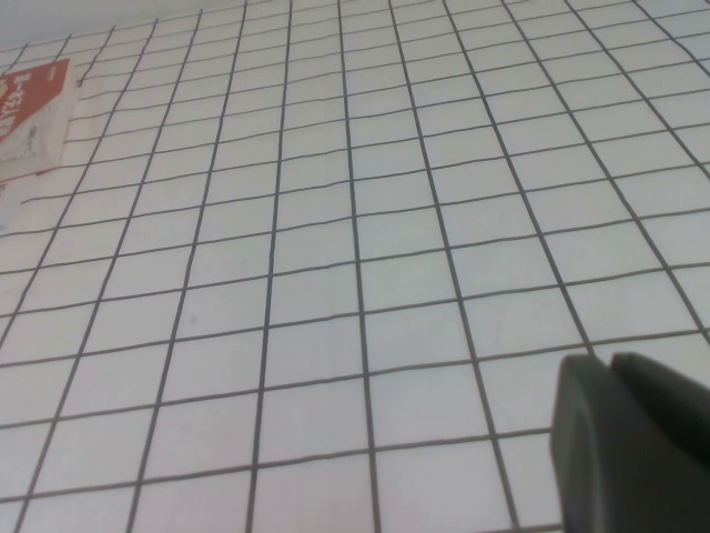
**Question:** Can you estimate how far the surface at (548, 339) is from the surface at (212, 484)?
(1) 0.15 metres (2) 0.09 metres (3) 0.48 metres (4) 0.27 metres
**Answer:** (1)

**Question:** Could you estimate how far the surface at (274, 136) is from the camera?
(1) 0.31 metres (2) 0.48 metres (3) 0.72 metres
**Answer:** (2)

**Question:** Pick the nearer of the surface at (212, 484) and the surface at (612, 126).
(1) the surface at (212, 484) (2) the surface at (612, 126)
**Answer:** (1)

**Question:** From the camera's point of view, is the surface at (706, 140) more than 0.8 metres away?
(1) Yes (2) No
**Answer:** (2)

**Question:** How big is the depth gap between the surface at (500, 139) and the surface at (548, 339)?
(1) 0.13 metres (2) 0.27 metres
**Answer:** (1)

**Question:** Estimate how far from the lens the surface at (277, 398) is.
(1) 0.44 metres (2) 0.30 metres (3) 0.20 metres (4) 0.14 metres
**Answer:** (2)

